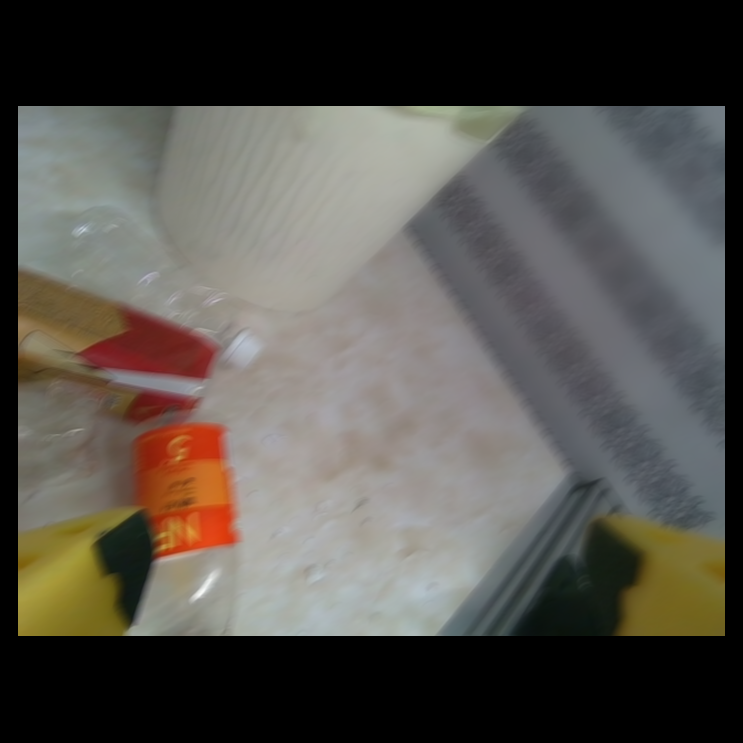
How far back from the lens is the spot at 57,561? 6.7 centimeters
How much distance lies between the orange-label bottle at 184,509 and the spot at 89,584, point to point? 18.7 centimeters
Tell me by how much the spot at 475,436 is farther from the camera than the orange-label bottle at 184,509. 30.8 centimeters
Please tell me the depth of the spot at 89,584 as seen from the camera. 7.4 centimeters
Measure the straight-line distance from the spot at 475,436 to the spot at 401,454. 14.1 centimeters
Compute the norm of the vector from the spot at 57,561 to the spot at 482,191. 78.8 centimeters
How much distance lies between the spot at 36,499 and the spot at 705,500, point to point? 77.2 centimeters
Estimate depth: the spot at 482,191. 73.4 centimeters
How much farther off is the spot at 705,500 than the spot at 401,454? 14.8 centimeters
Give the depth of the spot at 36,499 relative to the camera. 25.8 centimeters
